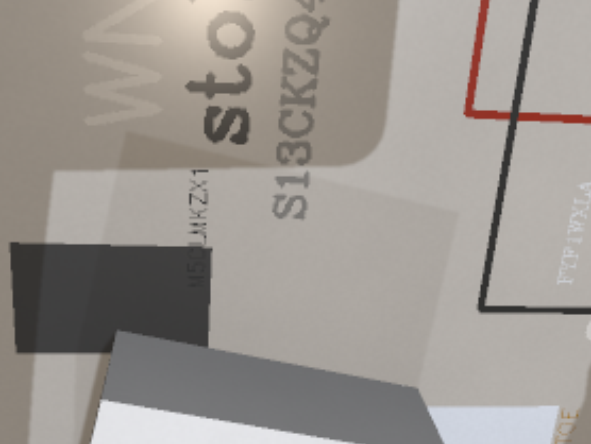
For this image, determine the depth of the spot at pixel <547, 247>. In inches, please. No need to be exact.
4
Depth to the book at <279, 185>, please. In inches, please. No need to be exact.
4
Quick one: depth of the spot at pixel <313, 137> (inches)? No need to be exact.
4
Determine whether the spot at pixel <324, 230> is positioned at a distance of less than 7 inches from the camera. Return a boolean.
true
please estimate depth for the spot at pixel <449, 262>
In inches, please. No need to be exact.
4
